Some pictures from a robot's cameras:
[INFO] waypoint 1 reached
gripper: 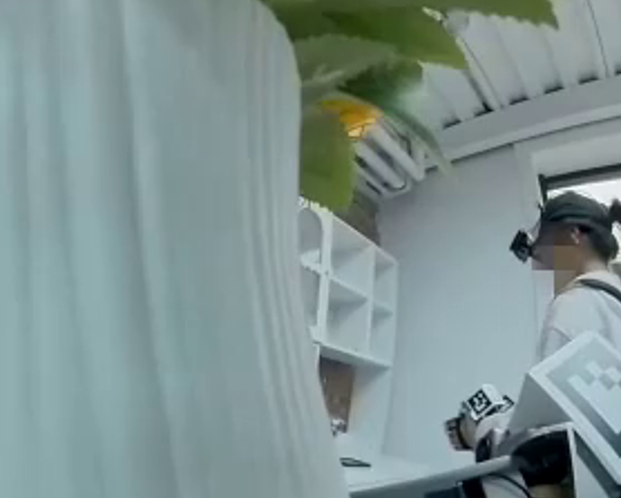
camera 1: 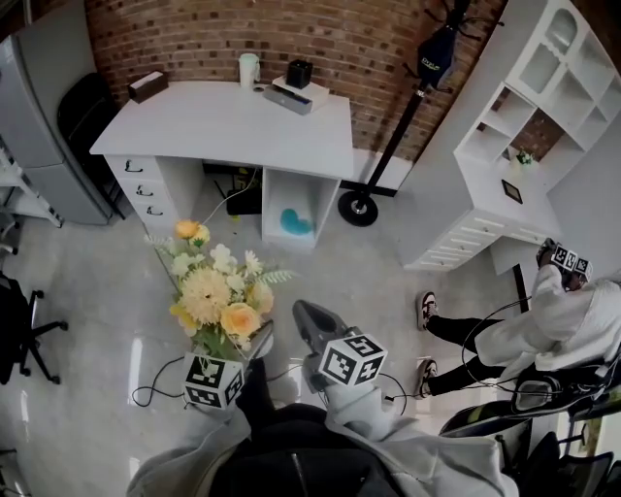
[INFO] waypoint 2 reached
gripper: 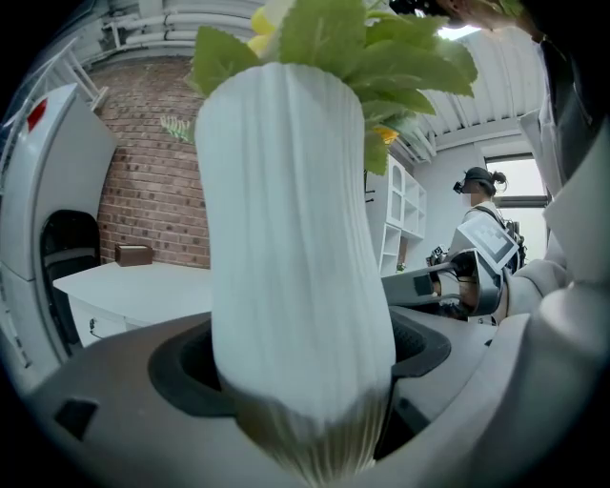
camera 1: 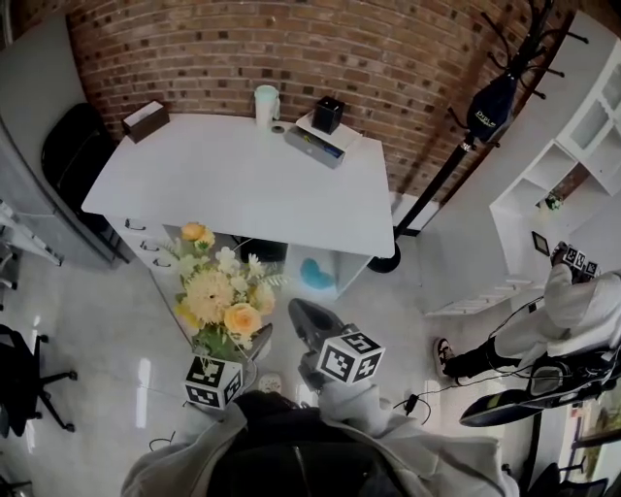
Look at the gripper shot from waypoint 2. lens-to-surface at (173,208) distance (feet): 2.4
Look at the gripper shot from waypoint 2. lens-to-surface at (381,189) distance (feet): 3.8
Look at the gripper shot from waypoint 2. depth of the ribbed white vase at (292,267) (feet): 0.2
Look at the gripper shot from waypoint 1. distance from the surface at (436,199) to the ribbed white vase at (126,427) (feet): 8.7
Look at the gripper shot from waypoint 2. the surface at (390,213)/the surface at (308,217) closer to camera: surface at (308,217)
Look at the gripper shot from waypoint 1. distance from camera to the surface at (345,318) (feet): 6.1
